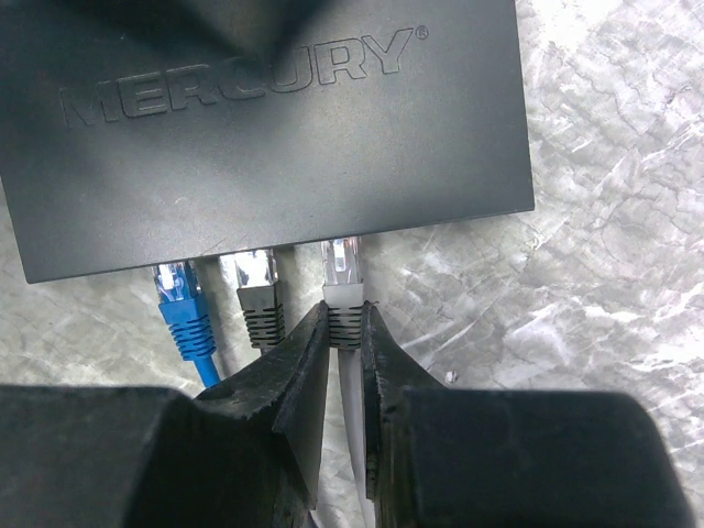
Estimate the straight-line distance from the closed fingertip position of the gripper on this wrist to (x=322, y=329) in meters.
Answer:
0.028

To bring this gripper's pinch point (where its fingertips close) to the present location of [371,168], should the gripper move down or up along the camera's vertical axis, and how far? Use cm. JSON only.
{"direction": "up", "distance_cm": 4.4}

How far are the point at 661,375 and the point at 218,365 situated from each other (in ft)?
0.538

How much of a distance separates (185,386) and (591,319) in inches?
6.03

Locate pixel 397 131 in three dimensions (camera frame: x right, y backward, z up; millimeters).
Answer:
(10, -119, 36)

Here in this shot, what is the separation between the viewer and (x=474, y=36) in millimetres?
115

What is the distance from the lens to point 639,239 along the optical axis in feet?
0.491

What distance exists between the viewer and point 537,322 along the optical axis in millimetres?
156

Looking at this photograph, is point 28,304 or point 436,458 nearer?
point 436,458

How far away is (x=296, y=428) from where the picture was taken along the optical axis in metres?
0.076

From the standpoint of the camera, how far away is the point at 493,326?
0.513ft

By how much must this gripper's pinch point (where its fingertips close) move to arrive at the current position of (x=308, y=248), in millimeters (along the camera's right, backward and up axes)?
(-13, -6, 23)

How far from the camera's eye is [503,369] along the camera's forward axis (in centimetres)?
15.9

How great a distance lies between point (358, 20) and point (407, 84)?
0.84 inches

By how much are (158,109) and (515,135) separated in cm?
10.0

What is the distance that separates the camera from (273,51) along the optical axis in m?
0.117

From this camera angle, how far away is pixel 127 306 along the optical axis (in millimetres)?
162

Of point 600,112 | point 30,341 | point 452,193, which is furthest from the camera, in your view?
point 30,341

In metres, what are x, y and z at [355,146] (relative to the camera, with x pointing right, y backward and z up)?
(-0.001, -0.120, 0.032)

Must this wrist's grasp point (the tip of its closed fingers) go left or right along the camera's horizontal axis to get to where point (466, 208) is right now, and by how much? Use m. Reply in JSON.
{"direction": "right", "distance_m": 0.036}

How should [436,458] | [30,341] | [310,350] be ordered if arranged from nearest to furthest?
[436,458] → [310,350] → [30,341]

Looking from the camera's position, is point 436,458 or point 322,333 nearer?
point 436,458

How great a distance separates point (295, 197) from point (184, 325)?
0.204ft

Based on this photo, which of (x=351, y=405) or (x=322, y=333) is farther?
(x=351, y=405)

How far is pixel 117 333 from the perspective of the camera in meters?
0.164

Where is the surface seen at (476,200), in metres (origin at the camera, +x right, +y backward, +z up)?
(0.033, -0.122, 0.017)

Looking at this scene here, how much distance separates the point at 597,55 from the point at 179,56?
13.1 centimetres
